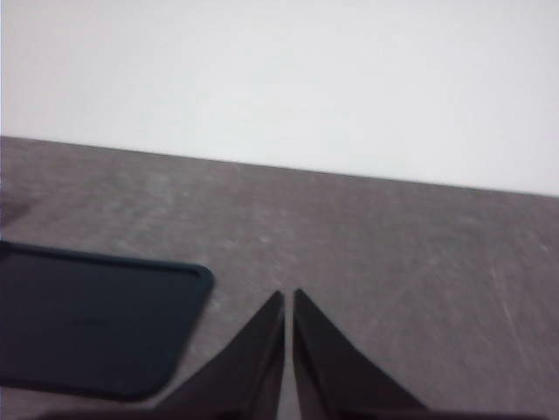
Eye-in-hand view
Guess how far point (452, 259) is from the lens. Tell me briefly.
49.0 centimeters.
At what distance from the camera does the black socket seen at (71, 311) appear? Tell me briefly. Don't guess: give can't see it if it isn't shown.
can't see it
